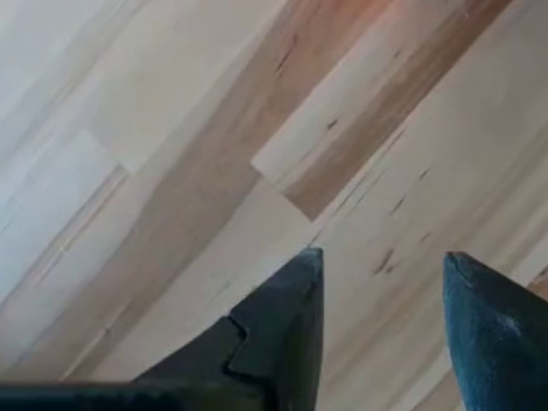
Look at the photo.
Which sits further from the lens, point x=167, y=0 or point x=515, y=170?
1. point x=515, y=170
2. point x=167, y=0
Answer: 2
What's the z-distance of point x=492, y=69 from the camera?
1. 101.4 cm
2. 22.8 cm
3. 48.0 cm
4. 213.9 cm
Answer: 2
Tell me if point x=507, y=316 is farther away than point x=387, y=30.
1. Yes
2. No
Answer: 2
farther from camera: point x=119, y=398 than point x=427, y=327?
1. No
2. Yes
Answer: 1
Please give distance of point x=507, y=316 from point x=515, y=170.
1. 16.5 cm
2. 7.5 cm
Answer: 1
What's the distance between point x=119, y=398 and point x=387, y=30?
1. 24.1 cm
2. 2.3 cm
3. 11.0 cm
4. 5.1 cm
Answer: 1
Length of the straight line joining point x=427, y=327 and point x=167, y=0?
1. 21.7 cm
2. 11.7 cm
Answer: 1
